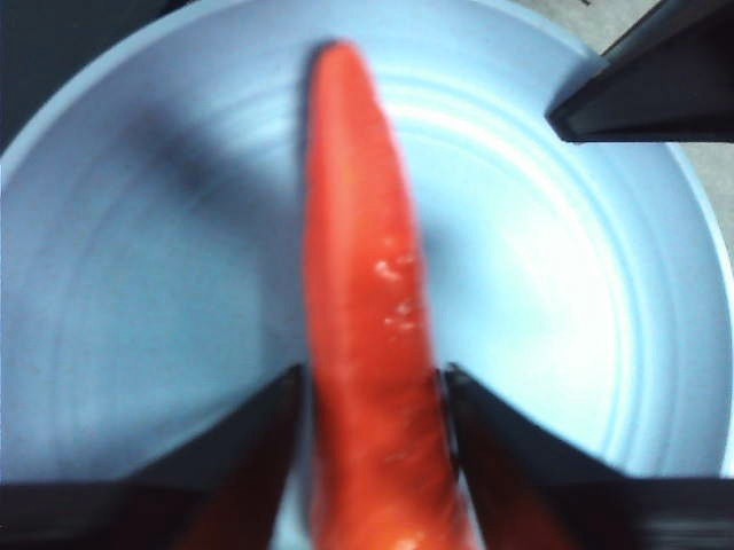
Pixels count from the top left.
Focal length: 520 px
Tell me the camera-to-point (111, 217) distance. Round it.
Depth: 13 centimeters.
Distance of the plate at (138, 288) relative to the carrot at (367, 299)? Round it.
It's about 6 centimeters.
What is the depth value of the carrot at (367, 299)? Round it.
The carrot at (367, 299) sits about 13 centimeters away.
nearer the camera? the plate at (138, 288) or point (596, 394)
The plate at (138, 288).
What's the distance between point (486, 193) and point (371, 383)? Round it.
About 8 centimeters apart.
